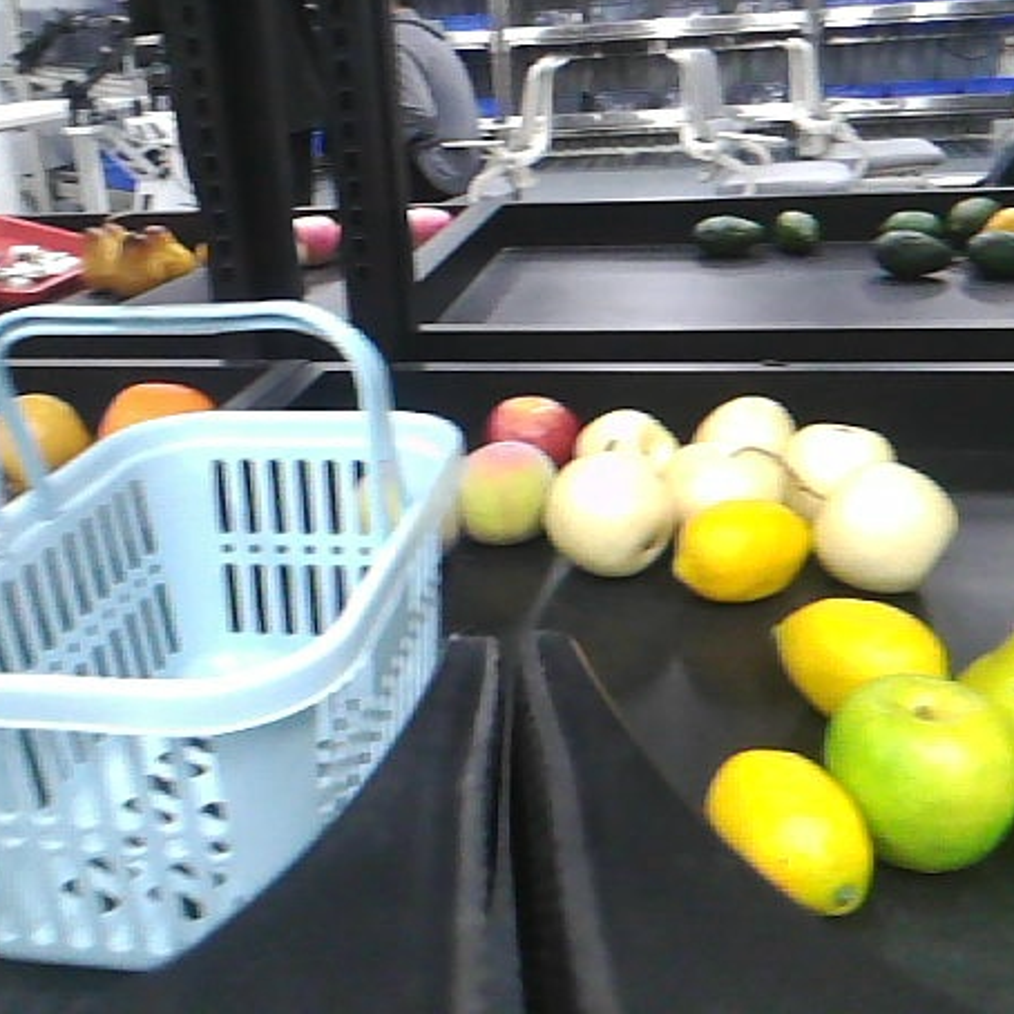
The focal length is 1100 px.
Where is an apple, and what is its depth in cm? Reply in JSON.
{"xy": [919, 747], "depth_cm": 45.9}
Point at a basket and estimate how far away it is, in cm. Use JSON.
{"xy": [170, 655], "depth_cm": 63.9}
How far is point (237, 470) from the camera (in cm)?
62.9
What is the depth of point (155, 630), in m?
0.624
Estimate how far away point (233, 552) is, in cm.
64.7
